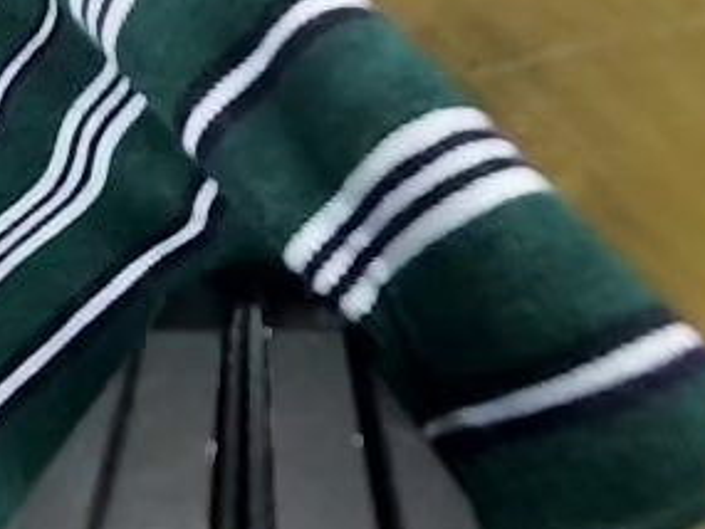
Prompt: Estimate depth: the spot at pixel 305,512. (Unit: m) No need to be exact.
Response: 0.06 m

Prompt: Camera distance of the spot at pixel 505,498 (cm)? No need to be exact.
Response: 8 cm

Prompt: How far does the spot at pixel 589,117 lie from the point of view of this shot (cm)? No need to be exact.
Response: 10 cm

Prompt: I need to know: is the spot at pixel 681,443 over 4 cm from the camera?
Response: yes

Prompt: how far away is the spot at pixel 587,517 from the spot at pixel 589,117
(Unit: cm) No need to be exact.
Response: 5 cm

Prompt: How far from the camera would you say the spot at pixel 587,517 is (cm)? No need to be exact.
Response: 8 cm

